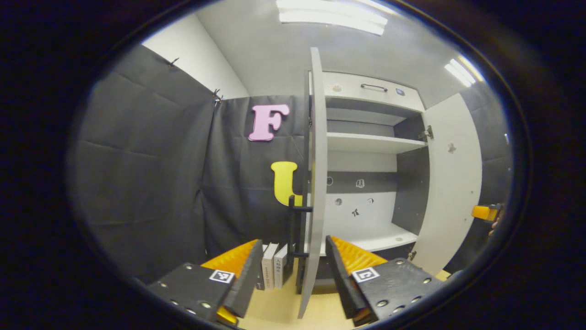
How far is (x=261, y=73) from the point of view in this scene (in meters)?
2.162

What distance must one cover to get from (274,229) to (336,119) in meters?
0.881

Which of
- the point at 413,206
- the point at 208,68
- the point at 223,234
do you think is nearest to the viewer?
the point at 413,206

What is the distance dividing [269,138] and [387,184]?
87.0 centimetres

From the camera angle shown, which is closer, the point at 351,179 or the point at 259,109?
the point at 351,179

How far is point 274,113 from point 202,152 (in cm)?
65.4

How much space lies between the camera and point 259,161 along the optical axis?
0.959m

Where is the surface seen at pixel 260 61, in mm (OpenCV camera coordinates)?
(-546, -2060, 1851)

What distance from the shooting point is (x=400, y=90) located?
47.9 centimetres

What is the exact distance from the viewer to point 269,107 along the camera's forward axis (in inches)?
42.31

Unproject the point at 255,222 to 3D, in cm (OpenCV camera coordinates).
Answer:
(-24.5, 42.2, 88.9)

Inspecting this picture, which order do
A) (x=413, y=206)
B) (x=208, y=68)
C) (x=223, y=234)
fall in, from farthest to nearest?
(x=208, y=68) → (x=223, y=234) → (x=413, y=206)

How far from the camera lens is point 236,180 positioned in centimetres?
93.6

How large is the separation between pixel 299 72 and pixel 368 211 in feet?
8.572

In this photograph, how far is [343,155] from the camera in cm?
78.3

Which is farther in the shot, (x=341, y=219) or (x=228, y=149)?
(x=228, y=149)

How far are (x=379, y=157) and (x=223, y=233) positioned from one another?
1184mm

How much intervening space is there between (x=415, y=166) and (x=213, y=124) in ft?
4.598

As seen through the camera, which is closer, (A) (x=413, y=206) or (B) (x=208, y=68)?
(A) (x=413, y=206)

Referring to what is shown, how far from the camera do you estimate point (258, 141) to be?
988mm

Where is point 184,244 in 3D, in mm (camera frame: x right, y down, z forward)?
(-845, 692, 758)

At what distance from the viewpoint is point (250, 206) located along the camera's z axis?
90.3 centimetres

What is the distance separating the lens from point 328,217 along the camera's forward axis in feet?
2.465
